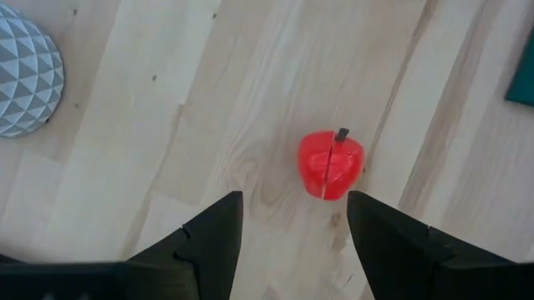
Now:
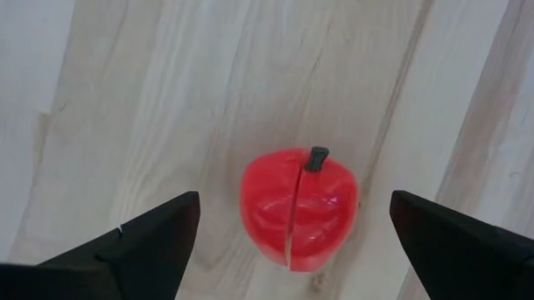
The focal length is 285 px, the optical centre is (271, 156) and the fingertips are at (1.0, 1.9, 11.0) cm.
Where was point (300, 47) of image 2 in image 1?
[334, 74]
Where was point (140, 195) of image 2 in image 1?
[231, 158]
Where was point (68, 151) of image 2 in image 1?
[192, 128]
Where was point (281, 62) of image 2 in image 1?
[322, 81]
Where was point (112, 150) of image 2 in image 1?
[217, 129]
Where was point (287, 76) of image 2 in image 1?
[326, 89]
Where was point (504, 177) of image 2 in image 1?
[455, 160]
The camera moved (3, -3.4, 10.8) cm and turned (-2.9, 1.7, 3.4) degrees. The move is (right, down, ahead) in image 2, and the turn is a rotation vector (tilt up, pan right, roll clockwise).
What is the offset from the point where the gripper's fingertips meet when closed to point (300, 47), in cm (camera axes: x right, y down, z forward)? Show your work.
Same point in image 1: (334, 74)
Lens distortion: small
Without the rotation = (334, 74) rotated by (2.9, -1.7, -3.4) degrees = (321, 55)
Disparity in x = 321 − 300 = 21 px
Pixels from centre = 321 − 271 = 50 px
Depth = (focal length × move right − pixels from centre × move ahead) / disparity = (285 × 3 − 50 × 10.8) / 21 = (855 − 540) / 21 = 315 / 21 = 15.0 cm
Right of the camera = (x − centre x) × depth / focal length = (300 − 271) × 15.0 / 285 = 1.5 cm
Down from the camera = (y − centre y) × depth / focal length = (47 − 156) × 15.0 / 285 = -5.7 cm
From the fingertips = (right, down, depth) − fingertips = (1.5, -5.7, 15.0) − (1.0, 1.9, 11.0) = (0.5, -7.6, 4.0) cm
Would the fingertips close on that exact spot? no
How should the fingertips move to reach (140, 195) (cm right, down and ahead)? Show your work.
Same point in image 1: (231, 158)
Lens distortion: small
Without the rotation = (231, 158) rotated by (2.9, -1.7, -3.4) degrees = (222, 146)
Disparity in x = 222 − 140 = 82 px
Pixels from centre = 222 − 271 = -49 px
Depth = (focal length × move right − pixels from centre × move ahead) / disparity = (285 × 3 − (-49) × 10.8) / 82 = (855 − (-529.2)) / 82 = 1384.2 / 82 = 16.9 cm
Right of the camera = (x − centre x) × depth / focal length = (140 − 271) × 16.9 / 285 = -7.8 cm
Down from the camera = (y − centre y) × depth / focal length = (195 − 156) × 16.9 / 285 = 2.3 cm
From the fingertips = (right, down, depth) − fingertips = (-7.8, 2.3, 16.9) − (1.0, 1.9, 11.0) = (-8.8, 0.4, 5.9) cm
Would the fingertips close on that exact spot? no
